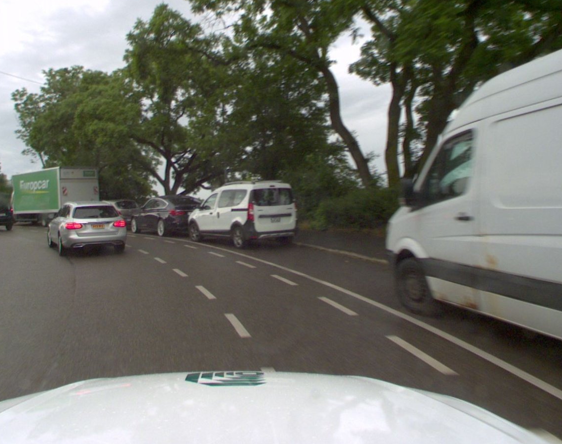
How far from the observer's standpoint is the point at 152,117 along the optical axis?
89.2 ft

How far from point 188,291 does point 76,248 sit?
529cm

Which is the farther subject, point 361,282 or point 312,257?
point 312,257

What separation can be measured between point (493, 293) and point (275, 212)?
340 inches

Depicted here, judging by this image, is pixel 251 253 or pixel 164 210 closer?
pixel 251 253

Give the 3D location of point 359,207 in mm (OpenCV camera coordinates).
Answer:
(2174, -465, 14488)

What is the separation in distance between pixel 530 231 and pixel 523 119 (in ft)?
3.05

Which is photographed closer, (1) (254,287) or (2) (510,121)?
(2) (510,121)

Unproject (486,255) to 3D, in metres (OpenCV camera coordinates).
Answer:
(1.84, 0.28, 4.76)

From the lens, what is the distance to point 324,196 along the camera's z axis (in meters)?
18.5

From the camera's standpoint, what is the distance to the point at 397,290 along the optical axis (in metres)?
6.35

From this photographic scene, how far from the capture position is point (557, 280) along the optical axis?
159 inches

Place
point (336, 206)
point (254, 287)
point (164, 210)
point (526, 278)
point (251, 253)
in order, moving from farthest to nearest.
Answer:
point (164, 210)
point (336, 206)
point (251, 253)
point (254, 287)
point (526, 278)

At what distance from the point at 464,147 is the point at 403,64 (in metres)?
4.45

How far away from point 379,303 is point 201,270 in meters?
4.18

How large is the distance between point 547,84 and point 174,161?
29257mm

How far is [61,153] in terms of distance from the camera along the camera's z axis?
3024cm

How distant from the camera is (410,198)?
582 cm

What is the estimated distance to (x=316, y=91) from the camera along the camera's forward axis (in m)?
20.4

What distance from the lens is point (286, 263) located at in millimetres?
10538

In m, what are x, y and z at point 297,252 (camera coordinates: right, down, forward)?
(0.32, 0.73, 12.07)

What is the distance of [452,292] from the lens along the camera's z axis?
5385mm

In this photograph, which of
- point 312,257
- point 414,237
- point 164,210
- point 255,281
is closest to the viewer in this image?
point 414,237
